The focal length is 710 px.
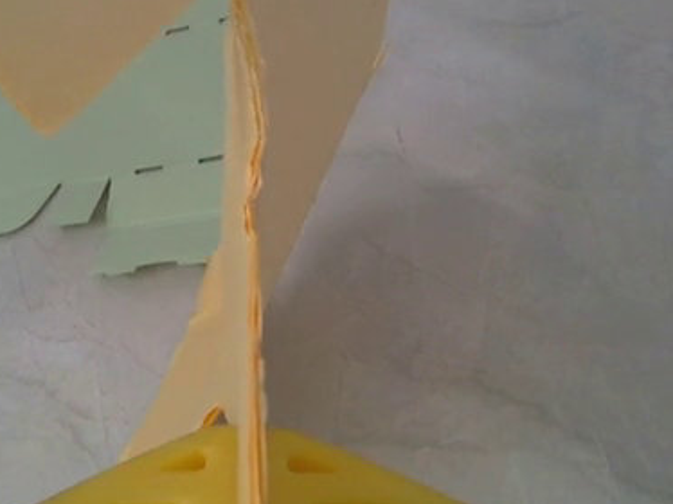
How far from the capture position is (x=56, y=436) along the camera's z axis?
0.362 meters

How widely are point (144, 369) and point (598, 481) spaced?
21.9 cm

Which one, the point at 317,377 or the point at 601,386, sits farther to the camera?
the point at 317,377

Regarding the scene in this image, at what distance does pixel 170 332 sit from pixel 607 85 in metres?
0.280

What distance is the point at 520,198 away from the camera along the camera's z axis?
385mm

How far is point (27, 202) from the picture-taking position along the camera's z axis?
463 mm

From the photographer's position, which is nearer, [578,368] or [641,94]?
[578,368]

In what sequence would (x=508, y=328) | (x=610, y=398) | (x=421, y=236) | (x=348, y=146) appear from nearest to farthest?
1. (x=610, y=398)
2. (x=508, y=328)
3. (x=421, y=236)
4. (x=348, y=146)

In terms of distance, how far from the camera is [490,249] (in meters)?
0.372

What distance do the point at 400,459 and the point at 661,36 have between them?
0.940 ft

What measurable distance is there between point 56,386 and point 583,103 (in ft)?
1.092

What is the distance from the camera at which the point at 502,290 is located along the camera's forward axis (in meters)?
0.359

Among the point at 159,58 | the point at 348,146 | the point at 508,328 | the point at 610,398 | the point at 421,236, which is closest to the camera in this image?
the point at 610,398

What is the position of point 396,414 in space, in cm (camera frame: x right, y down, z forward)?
(2.6, 7.4, 33.5)

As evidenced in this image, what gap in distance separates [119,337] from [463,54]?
27.2 cm

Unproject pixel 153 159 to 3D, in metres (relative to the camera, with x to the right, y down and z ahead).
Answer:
(-0.122, -0.062, 0.460)

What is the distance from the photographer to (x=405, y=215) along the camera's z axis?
0.395 m

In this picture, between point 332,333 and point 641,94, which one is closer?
point 332,333

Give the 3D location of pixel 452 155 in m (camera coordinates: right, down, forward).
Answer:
(0.065, -0.055, 0.411)

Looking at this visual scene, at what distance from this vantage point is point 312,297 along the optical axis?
1.238 feet

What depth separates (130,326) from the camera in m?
0.391

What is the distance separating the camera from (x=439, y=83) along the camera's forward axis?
1.452 ft

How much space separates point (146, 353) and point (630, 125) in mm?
288
